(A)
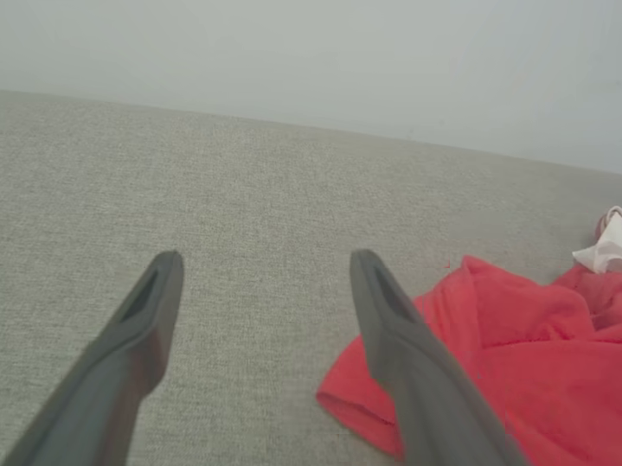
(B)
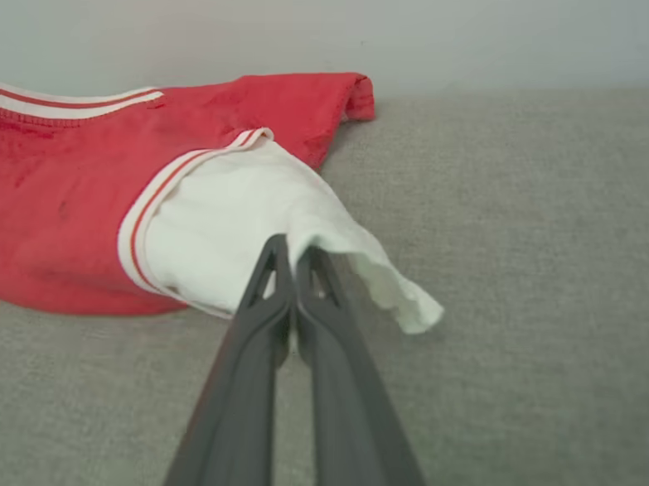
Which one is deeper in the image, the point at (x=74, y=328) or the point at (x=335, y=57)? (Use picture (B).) the point at (x=335, y=57)
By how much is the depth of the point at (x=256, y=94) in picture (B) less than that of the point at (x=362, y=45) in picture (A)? 29.5 cm
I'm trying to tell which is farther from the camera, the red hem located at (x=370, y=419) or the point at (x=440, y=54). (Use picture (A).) the point at (x=440, y=54)
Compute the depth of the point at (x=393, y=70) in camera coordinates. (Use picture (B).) ~40.9 cm
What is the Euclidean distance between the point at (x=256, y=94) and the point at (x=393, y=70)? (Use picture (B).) ~20.6 cm
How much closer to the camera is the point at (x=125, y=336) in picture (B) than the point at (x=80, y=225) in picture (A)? 7.0 cm
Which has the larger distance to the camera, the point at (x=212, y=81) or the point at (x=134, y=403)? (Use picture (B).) the point at (x=212, y=81)
